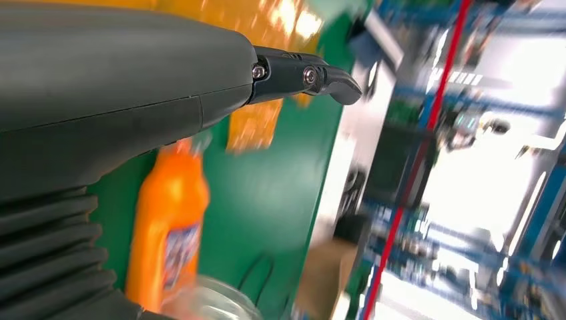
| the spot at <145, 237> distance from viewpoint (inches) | 12.7 |
